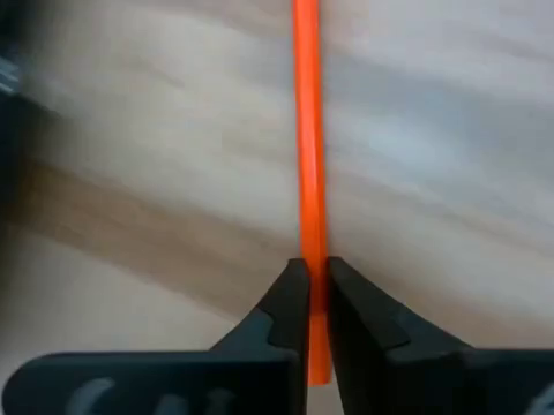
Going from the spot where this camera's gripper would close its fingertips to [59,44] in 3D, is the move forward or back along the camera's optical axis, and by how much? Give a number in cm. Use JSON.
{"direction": "forward", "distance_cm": 2.0}

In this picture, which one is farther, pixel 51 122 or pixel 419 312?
pixel 51 122

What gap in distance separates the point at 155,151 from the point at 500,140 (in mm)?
104

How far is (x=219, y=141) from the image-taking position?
11.8 cm

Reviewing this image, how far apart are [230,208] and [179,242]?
20mm

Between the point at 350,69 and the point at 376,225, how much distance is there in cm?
4.7

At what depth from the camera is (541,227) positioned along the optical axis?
102 millimetres

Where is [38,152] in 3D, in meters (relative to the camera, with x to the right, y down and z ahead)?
(-0.083, -0.019, 0.129)

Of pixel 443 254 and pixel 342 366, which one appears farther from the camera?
pixel 443 254

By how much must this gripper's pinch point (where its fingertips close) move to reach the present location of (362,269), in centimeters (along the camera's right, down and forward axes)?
(1.4, -0.2, 0.1)

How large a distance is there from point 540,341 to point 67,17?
0.180 meters

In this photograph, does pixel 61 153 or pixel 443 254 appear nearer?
pixel 443 254

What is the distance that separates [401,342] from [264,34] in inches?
3.85

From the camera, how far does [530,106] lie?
103 mm

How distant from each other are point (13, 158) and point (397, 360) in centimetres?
13.8

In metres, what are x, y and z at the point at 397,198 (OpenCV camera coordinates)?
(0.035, -0.003, 0.109)

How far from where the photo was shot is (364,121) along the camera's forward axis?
11.1cm

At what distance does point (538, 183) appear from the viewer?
0.335 feet

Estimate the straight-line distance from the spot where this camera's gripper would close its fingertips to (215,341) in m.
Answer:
0.039

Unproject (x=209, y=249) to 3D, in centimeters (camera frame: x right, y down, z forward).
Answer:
(-2.1, 1.3, 11.8)

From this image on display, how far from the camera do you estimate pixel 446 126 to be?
0.107m

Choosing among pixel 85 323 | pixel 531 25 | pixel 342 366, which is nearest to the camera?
pixel 342 366

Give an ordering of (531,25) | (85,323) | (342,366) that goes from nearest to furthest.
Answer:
(342,366), (531,25), (85,323)

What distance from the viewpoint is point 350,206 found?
111mm

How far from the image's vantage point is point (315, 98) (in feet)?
0.352

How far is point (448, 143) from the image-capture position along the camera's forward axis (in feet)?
0.350

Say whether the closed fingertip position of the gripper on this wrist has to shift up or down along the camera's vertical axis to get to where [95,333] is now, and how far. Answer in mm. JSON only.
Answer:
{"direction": "down", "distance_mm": 22}
